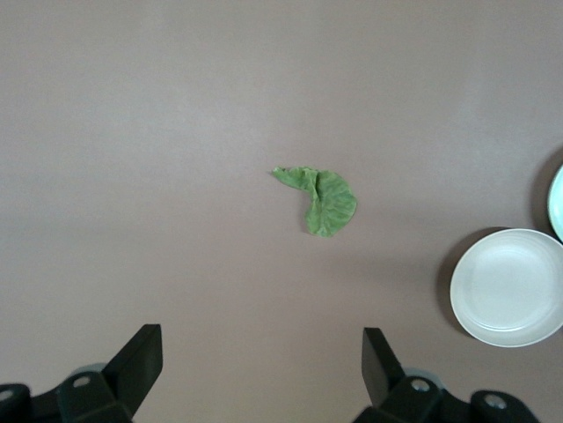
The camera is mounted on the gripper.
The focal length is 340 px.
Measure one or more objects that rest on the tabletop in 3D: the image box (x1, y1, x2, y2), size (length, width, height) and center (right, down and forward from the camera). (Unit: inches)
1. green leaf: [273, 167, 357, 237]; [5.5, 3.6, 0.6]; [2.4, -1.2, 21.9] in

